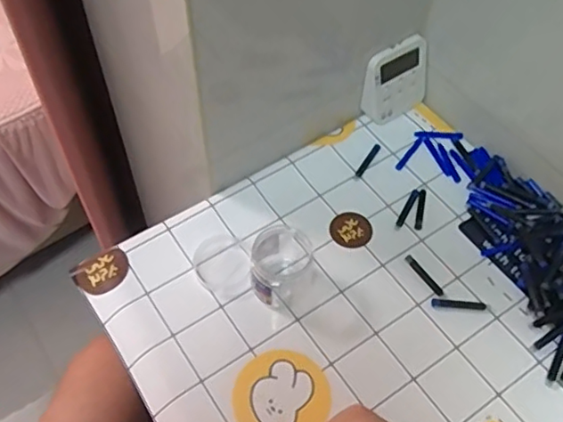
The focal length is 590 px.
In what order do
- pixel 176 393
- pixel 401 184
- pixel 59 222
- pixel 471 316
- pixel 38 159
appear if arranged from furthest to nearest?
pixel 59 222 > pixel 38 159 > pixel 401 184 > pixel 471 316 > pixel 176 393

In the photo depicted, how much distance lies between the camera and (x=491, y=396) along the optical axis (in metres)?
0.491

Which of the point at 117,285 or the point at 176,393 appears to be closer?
the point at 176,393

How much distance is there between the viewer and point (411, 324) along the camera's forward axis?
1.719 feet

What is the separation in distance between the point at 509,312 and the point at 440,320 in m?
0.063

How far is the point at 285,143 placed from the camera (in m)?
0.619

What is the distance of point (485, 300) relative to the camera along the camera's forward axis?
0.539m

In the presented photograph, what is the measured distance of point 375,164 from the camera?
24.48 inches

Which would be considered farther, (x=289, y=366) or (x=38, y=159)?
(x=38, y=159)

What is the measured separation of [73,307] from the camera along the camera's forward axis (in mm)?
1288

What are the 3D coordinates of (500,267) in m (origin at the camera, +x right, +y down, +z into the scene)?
(0.203, 0.053, 0.560)

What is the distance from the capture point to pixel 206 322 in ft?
1.689

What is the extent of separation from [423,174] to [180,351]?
303mm

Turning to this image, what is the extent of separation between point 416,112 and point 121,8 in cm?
38.4

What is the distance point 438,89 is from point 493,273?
0.714 ft

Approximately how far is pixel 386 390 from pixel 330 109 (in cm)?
29.5

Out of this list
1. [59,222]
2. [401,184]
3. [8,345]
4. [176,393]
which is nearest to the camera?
[176,393]

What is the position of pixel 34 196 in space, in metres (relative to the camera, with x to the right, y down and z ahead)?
(-0.441, -0.026, 1.046)

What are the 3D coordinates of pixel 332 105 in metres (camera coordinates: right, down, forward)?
(0.054, -0.112, 0.635)

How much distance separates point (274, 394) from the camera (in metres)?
0.483

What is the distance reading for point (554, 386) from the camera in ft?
1.636

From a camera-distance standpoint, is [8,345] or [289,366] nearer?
[289,366]

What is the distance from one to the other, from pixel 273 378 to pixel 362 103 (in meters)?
0.320
